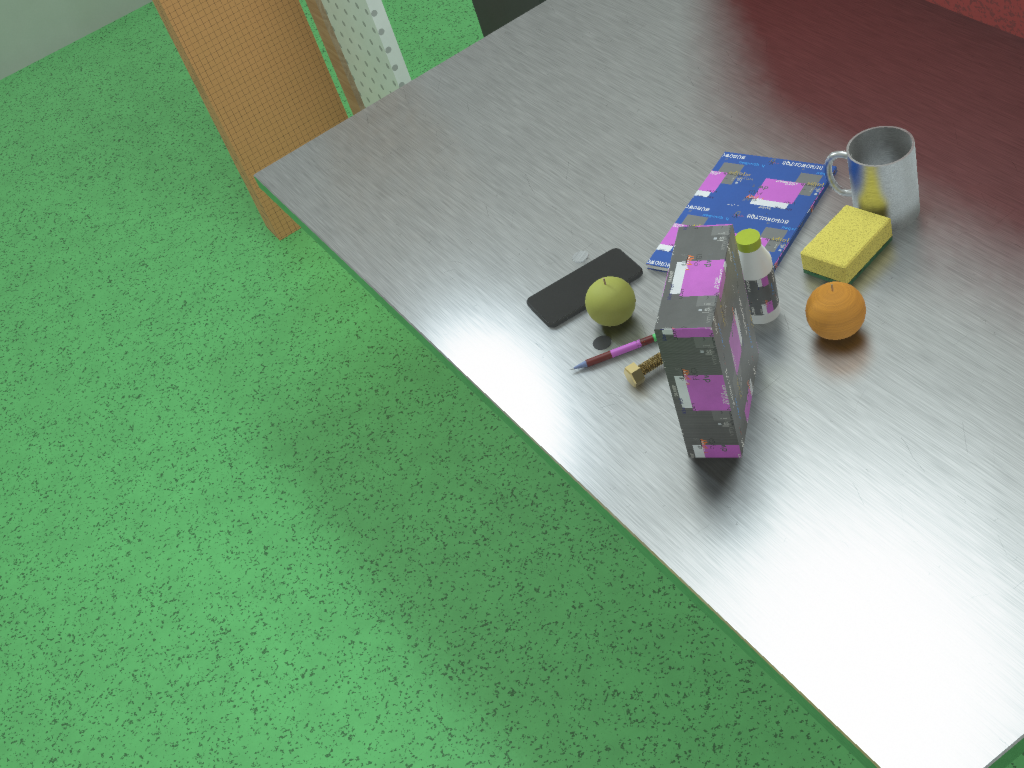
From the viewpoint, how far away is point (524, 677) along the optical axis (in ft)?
7.565

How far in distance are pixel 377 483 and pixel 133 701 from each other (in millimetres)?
614

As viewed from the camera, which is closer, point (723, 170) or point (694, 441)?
point (694, 441)

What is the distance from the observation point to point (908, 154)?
5.595 ft

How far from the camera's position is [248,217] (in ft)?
11.556

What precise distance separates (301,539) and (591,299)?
3.686 feet

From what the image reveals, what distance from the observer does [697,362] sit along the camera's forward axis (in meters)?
1.477

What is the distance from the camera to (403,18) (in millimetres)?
4047

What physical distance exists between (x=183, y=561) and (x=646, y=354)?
1.338m

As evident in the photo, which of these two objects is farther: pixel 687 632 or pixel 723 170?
pixel 687 632

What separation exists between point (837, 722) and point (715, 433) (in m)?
0.371

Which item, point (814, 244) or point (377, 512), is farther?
point (377, 512)

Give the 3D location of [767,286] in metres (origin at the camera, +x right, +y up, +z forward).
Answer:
(0.315, 0.120, 1.681)

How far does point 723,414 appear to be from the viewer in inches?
60.16

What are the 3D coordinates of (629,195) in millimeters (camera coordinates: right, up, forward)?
(170, 273, 1978)

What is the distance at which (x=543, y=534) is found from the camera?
251.4cm

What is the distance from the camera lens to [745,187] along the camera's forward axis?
6.247ft
